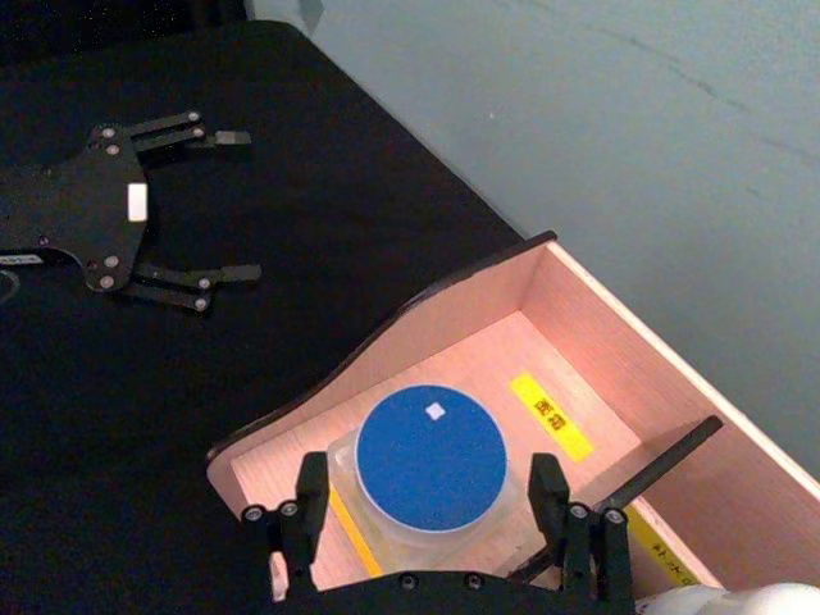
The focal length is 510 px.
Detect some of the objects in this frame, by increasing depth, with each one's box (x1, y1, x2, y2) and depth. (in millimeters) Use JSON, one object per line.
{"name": "black stick", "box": [507, 415, 723, 583], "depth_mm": 182}
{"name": "wooden storage box", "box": [208, 233, 820, 596], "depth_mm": 211}

